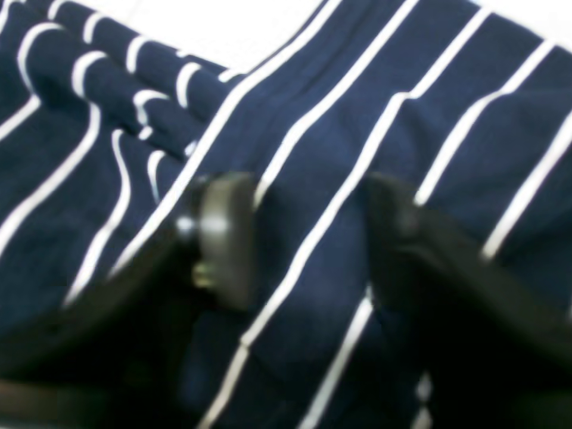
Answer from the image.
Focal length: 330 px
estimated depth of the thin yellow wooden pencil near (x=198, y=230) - Not in frame
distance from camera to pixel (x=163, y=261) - 7.7 cm
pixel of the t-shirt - (x=340, y=119)
